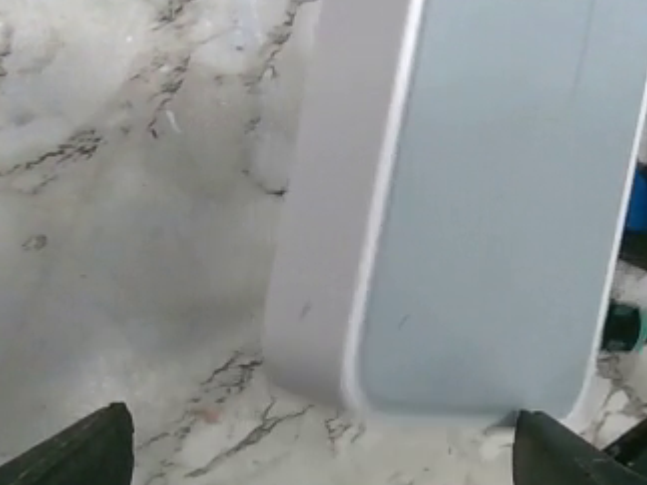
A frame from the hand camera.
Is pixel (167, 303) or is pixel (485, 457) the farther one from the camera? Tell me briefly.
The more distant is pixel (485, 457).

Compute the norm of the vector from pixel (433, 5) to pixel (485, 457). Tell me briefly.
Straight line: 220 millimetres.

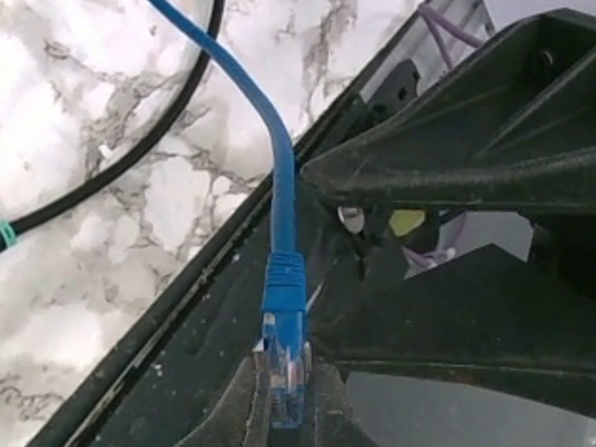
Is pixel (73, 379) or is pixel (436, 329) the farther one from the camera? Tell me briefly.
The more distant is pixel (73, 379).

Compute the norm of the vector from pixel (100, 388) to pixel (470, 232). Tell me briefly.
Straight line: 418 millimetres.

